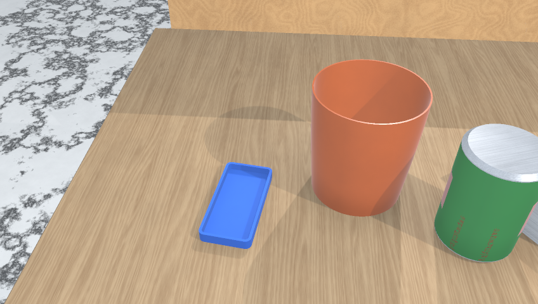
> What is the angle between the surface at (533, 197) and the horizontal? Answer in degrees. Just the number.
89
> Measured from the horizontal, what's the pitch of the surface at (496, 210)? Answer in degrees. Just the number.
90
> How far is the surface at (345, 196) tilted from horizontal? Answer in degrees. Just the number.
86
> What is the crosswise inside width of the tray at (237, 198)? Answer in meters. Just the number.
0.046
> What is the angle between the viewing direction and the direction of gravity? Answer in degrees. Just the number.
50
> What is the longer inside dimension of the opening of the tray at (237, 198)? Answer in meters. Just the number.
0.100
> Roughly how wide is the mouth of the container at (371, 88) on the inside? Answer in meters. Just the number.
0.107
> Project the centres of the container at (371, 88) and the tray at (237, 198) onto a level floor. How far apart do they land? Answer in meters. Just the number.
0.130
